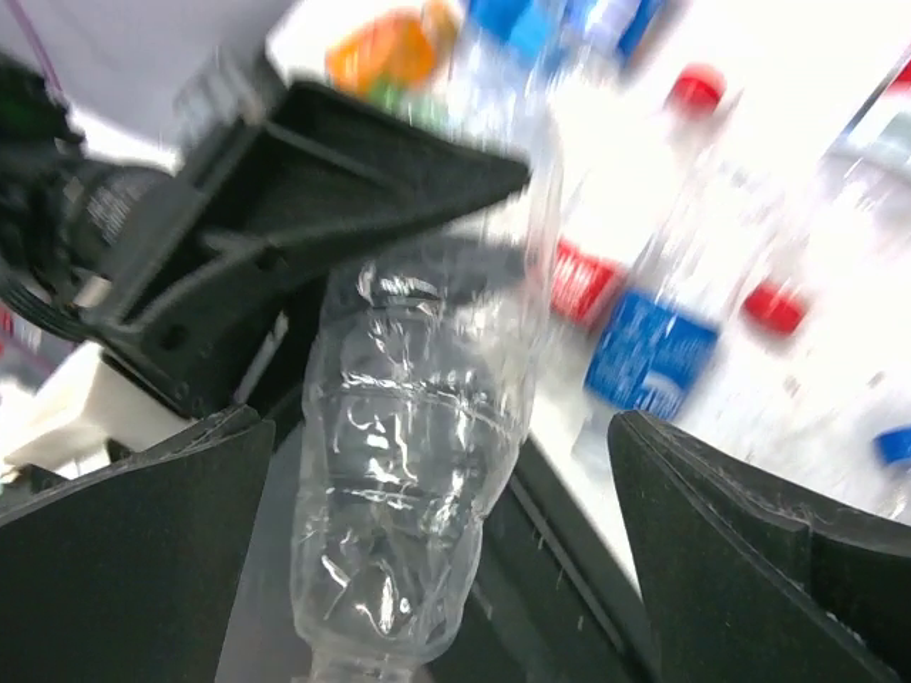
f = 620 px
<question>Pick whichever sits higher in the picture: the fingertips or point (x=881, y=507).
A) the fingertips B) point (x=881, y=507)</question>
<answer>A) the fingertips</answer>
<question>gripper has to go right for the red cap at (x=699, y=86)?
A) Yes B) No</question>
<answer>A) Yes</answer>
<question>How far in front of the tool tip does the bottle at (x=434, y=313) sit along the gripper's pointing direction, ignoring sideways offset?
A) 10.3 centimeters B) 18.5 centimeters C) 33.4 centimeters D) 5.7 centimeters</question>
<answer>D) 5.7 centimeters</answer>
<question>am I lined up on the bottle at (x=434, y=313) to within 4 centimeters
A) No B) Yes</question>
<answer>B) Yes</answer>
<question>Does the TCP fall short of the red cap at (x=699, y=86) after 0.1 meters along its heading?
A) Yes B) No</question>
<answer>A) Yes</answer>
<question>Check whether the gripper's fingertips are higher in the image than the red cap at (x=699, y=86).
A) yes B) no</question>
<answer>B) no</answer>
